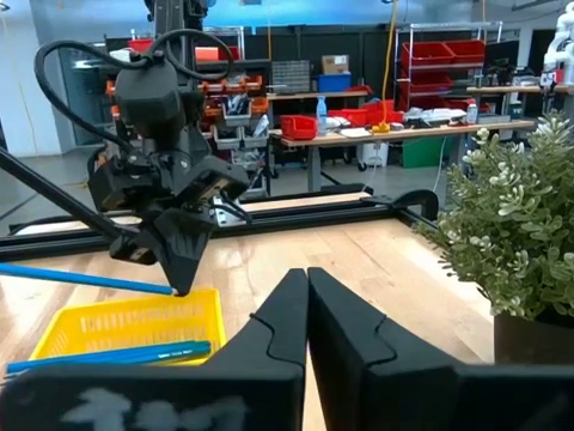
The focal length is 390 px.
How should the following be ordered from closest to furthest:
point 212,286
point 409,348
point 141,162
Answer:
1. point 409,348
2. point 141,162
3. point 212,286

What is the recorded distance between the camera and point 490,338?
393 millimetres

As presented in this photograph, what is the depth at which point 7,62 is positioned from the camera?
436.2 centimetres

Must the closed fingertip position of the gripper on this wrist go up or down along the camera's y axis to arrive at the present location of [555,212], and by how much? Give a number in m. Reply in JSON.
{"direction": "up", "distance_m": 0.021}

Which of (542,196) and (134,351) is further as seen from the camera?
(134,351)

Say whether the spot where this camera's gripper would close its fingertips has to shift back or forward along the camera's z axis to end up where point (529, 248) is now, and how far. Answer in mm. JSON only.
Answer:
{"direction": "forward", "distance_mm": 148}

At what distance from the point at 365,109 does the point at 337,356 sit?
8.811ft

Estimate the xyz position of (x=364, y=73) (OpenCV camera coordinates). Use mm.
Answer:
(897, -1657, 4563)

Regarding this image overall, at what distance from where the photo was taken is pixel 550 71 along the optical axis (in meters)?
3.093

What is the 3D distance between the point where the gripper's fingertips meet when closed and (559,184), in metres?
0.234

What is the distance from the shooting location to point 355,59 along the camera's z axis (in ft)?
14.850

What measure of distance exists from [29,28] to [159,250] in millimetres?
5390

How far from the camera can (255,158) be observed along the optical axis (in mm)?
2260

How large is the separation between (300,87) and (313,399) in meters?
3.817

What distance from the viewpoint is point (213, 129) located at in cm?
212.2

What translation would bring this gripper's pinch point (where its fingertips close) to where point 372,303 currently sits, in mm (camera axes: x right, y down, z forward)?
(95, 84, 349)

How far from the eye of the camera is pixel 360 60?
4.539 meters

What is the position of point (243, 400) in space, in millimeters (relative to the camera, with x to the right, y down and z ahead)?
(-4, 17, 35)

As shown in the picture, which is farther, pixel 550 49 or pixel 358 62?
pixel 358 62

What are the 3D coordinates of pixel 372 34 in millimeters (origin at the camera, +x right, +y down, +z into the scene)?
(991, -2111, 4542)

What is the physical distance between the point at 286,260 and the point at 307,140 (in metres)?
1.788

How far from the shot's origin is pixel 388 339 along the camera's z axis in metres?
0.066

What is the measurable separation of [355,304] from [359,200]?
0.715 meters

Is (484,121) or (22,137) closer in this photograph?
(484,121)

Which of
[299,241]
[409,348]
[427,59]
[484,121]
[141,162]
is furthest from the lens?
[427,59]

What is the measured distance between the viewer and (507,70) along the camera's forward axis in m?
3.848

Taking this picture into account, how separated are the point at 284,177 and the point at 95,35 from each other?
3073mm
